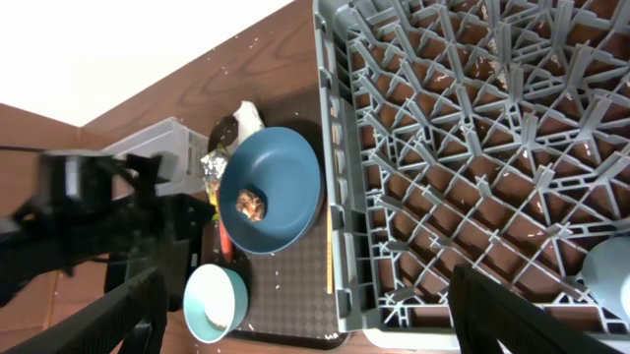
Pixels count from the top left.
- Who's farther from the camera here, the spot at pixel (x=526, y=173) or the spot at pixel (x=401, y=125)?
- The spot at pixel (x=401, y=125).
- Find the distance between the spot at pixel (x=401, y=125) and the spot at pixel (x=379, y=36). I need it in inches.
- Approximately 6.2in.
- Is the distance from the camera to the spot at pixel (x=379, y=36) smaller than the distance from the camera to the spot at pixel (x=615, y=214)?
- No.
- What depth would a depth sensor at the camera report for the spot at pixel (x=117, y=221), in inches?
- Approximately 14.8in.
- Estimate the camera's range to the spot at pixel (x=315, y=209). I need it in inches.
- Approximately 18.3in.
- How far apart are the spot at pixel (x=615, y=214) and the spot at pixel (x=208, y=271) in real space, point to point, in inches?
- Approximately 21.2in.
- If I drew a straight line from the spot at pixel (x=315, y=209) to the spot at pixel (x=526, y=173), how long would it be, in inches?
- Approximately 10.4in.
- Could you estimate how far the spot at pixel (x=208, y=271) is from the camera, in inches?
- Approximately 21.2in.
